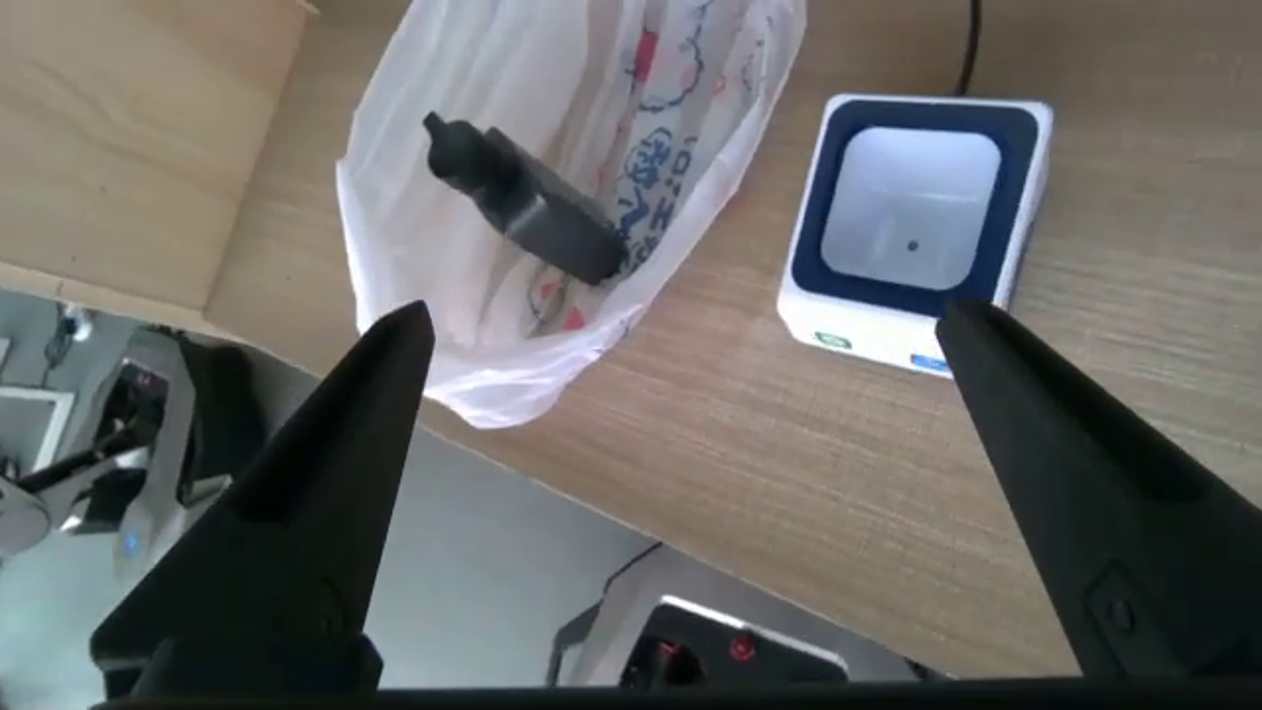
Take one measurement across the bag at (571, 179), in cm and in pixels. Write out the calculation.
Real size ≈ 19.2 cm
Edge pixels: (371, 79), (696, 241)
Apparent size = √((696 - 371)² + (241 - 79)²) = 363 px
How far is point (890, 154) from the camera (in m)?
0.281
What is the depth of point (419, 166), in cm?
37.0
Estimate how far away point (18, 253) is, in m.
0.510
